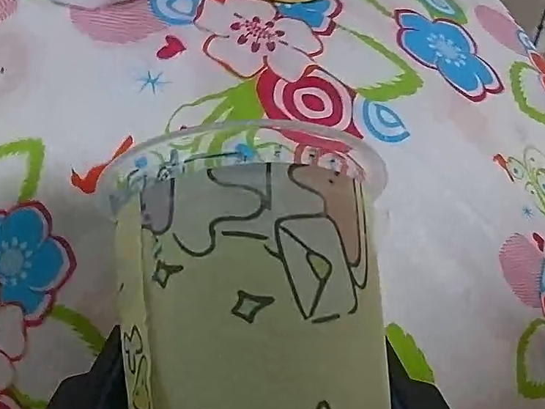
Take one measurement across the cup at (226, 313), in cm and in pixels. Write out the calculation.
Actual size ≈ 5.4 cm
Endpoints: (119, 316), (381, 310)
Apparent size = √((381 - 119)² + (316 - 310)²) = 262 px
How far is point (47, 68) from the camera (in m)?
0.188
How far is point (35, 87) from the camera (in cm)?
18.1
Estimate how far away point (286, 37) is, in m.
0.229
